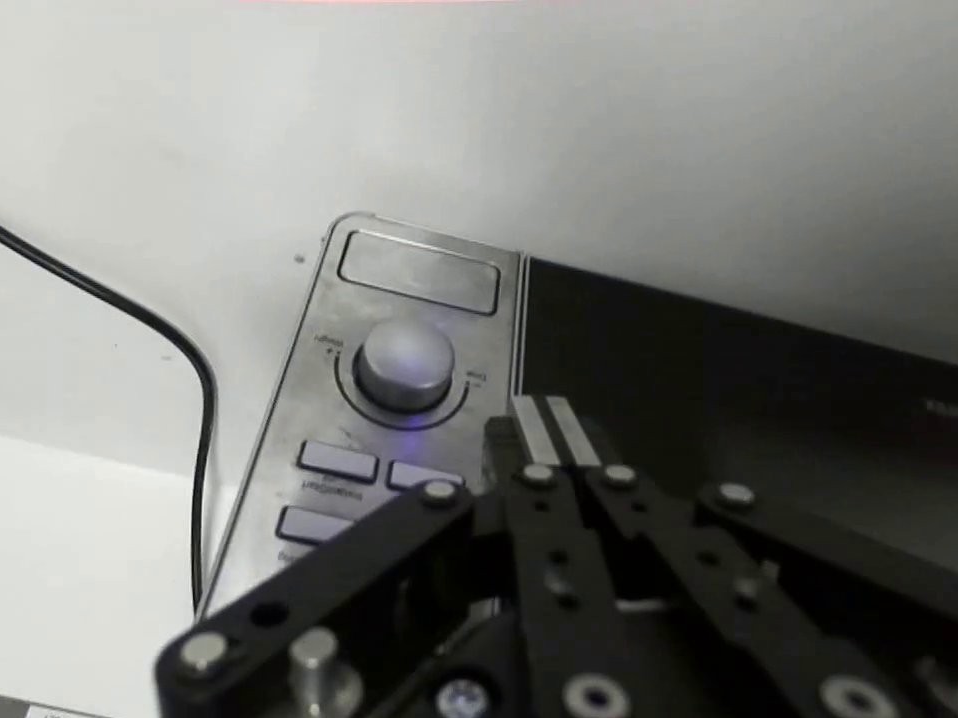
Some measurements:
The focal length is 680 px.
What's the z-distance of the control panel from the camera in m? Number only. 0.21
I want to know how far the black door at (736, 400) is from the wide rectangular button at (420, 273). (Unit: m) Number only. 0.12
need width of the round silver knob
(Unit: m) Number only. 0.03
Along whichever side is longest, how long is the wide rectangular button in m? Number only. 0.06
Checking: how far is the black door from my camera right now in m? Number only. 0.25
